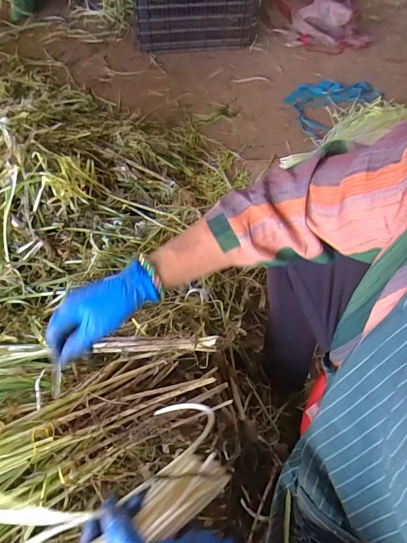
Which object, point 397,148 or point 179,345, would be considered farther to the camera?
point 179,345

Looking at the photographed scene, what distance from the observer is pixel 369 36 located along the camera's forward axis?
1.468m

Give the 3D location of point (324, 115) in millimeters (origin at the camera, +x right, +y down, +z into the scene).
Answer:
(444, -572, 1259)

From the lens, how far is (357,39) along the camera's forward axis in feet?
4.826

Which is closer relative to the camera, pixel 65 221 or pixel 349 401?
pixel 349 401

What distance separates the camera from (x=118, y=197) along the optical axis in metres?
0.918

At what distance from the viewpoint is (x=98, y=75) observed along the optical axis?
4.326 feet

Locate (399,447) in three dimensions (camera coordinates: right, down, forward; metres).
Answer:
(0.141, 0.127, 0.247)

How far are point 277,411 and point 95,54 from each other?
1.435m

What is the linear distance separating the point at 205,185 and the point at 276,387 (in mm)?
645

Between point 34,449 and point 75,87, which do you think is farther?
point 75,87

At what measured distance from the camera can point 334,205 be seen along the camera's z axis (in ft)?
1.056

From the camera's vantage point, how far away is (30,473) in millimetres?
418

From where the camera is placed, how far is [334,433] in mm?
330

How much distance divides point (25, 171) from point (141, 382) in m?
0.593

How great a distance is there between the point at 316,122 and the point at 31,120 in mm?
929

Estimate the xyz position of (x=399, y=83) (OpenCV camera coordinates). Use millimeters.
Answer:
(775, -743, 1356)

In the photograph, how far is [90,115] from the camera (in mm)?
1151

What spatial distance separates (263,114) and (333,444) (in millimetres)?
1200

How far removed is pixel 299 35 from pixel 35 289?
1448mm

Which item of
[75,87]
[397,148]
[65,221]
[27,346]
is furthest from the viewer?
[75,87]

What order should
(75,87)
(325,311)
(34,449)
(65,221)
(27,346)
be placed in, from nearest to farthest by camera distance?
(34,449)
(325,311)
(27,346)
(65,221)
(75,87)

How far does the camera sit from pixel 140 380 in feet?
1.646
